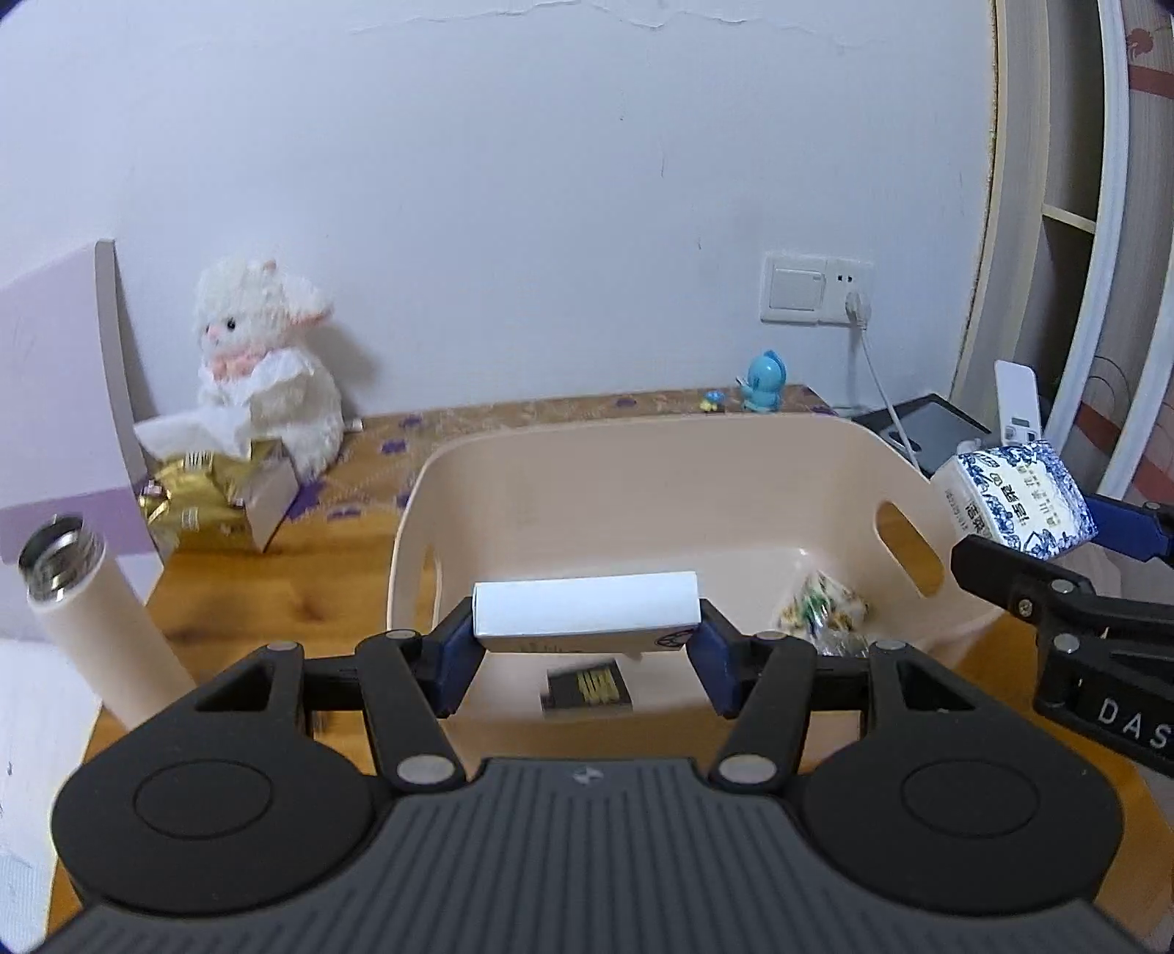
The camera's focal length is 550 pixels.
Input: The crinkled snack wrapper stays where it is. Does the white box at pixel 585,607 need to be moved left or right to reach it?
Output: Right.
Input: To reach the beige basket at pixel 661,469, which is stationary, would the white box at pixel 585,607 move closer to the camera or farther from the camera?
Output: Farther.
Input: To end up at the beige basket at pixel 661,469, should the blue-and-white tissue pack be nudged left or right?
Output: Left.
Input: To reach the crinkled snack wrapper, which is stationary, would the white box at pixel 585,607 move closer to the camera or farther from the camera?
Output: Farther.
